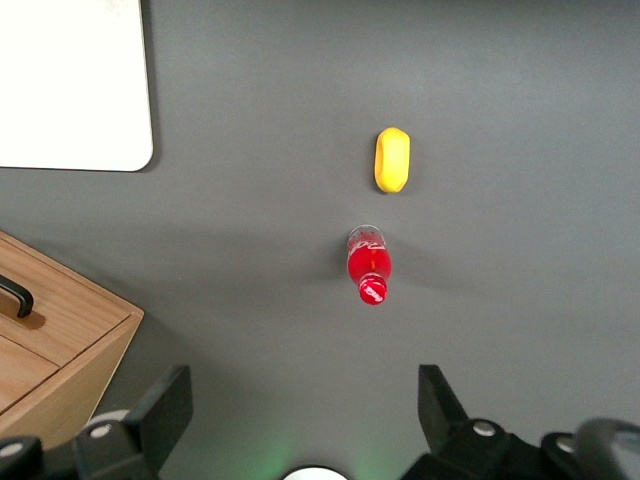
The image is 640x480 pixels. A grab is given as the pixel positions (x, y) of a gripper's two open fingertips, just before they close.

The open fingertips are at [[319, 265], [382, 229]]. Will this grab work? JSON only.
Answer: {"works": false, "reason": "misses"}

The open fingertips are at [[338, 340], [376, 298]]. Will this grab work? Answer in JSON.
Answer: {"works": false, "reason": "finger_hits_object"}

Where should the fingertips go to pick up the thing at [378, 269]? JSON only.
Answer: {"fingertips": [[343, 273], [399, 278]]}

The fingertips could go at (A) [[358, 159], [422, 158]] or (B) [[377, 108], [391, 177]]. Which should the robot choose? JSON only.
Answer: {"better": "A", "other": "finger_hits_object"}

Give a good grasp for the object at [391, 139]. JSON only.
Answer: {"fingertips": [[367, 160], [414, 160]]}

